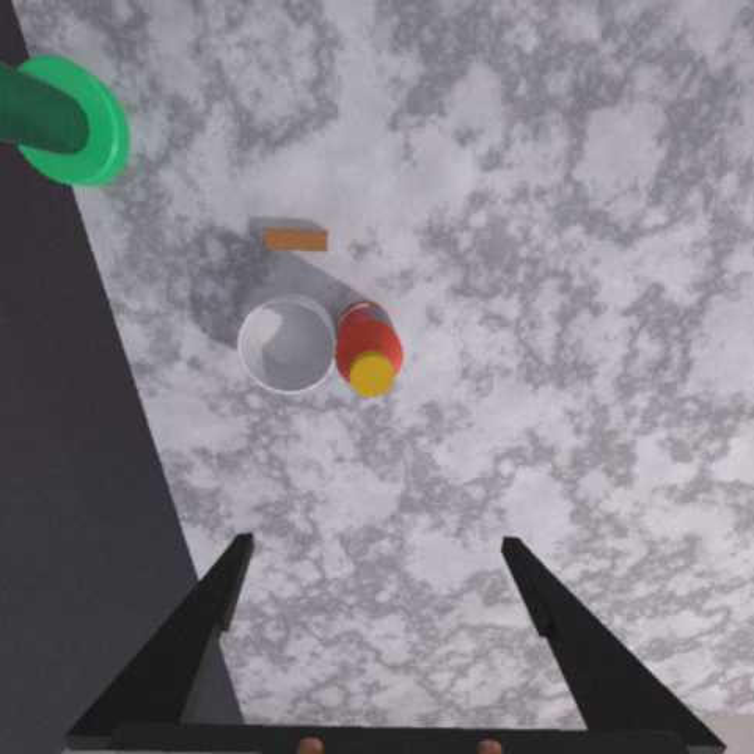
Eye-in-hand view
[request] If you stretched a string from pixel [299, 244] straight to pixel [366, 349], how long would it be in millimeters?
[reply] about 136 millimeters
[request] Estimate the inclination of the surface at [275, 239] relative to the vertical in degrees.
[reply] about 90°
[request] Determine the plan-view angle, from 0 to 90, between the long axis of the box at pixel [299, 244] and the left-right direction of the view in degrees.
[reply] about 4°
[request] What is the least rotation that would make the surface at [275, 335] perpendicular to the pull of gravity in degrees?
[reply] about 0°
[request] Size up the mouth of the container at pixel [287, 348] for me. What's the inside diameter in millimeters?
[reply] about 83 millimeters
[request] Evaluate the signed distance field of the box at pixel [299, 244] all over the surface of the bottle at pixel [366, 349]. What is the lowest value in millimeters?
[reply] about 56 millimeters
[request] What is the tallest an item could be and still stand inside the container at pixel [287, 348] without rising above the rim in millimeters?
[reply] about 55 millimeters
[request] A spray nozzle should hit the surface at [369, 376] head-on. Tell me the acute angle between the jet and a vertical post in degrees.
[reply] about 0°
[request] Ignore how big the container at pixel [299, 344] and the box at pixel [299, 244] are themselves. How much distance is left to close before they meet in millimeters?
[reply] about 39 millimeters
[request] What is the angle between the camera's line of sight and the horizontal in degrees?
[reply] about 68°
